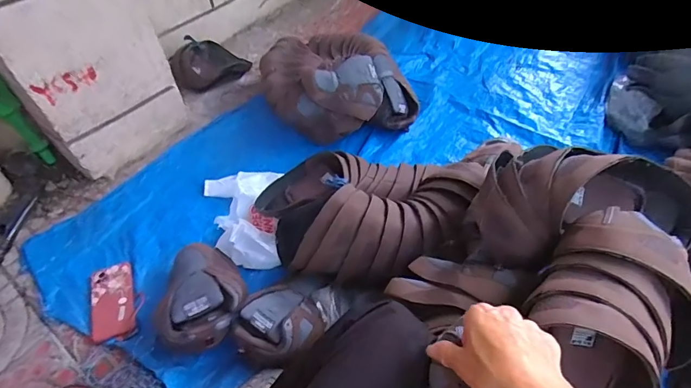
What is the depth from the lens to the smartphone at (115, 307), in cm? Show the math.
Edge pixels: (111, 266), (113, 337)
Actual span across the view ≈ 14.6 cm
Span in pixels = sqrt((113 - 111)^2 + (337 - 266)^2) = 71 px
Focal length ≈ 410 px
Depth = focal length * actual span / span in pixels = 410 * 14.6 / 71 = 84.3 cm
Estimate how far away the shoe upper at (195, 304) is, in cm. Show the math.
Edge pixels: (217, 249), (179, 351)
Actual span across the view ≈ 20.5 cm
Span in pixels = sqrt((217 - 179)^2 + (351 - 249)^2) = 109 px
Depth = focal length * actual span / span in pixels = 410 * 20.5 / 109 = 77.1 cm
